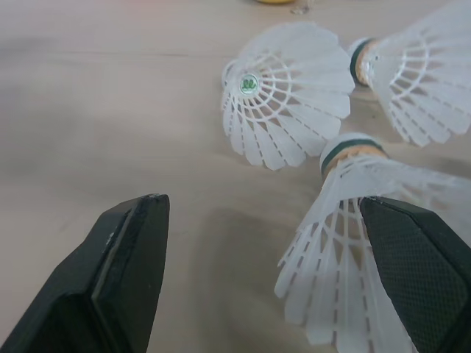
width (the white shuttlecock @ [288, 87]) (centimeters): 6.9
